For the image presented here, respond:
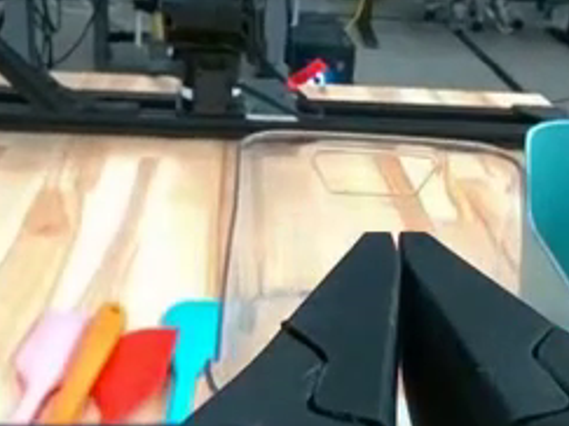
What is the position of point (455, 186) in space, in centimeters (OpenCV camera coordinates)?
(15.1, -2.4, 66.0)

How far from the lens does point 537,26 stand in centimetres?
406.9

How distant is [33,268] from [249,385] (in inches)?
18.44

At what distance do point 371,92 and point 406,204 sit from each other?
266 mm

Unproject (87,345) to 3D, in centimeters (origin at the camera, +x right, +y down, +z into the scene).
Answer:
(-10.6, 7.1, 43.3)

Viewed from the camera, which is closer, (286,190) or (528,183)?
(528,183)

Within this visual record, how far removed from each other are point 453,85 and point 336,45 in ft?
2.683

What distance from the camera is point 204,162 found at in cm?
66.9

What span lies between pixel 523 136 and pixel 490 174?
3.48 inches

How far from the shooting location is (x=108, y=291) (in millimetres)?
490

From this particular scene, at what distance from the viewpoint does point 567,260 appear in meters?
0.504

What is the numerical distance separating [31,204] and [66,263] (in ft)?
0.302

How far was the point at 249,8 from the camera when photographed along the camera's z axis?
2.240ft

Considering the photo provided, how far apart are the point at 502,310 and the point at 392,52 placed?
3.604 metres

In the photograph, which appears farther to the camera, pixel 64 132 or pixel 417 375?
pixel 64 132

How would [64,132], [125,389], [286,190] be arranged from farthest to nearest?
[64,132], [286,190], [125,389]

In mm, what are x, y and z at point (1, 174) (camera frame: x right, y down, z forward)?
(-224, -32, 625)

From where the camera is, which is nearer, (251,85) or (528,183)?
(528,183)

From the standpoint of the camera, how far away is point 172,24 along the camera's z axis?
2.260ft

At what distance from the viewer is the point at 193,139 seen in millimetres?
714

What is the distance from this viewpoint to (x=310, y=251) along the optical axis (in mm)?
547

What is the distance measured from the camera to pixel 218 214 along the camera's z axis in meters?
0.587

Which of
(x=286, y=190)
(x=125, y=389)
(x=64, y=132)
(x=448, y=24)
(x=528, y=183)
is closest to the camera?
(x=125, y=389)
